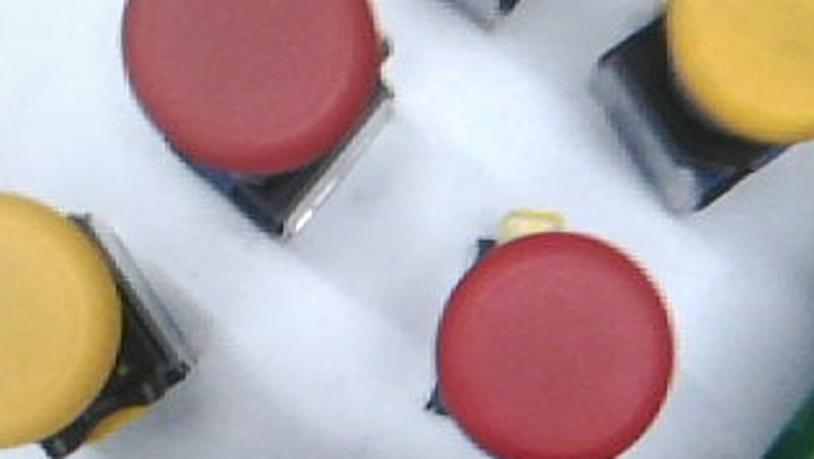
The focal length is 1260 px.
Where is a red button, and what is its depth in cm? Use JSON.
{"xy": [253, 42], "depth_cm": 19.3}
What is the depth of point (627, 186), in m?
0.27
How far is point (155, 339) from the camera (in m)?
0.23
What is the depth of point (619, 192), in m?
0.27
